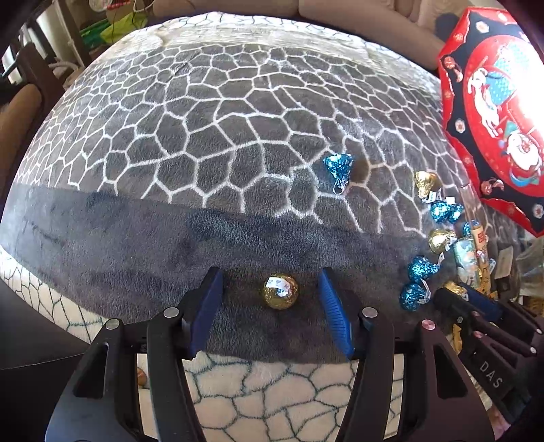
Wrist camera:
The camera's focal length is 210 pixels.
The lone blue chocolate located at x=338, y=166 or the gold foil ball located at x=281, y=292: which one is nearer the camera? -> The gold foil ball
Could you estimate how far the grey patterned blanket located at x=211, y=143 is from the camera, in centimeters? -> 14.9cm
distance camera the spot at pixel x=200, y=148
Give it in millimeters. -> 147mm
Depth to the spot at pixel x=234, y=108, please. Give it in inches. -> 6.4in
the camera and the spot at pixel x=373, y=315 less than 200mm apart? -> Yes
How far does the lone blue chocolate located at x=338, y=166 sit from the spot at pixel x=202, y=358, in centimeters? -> 15.3cm
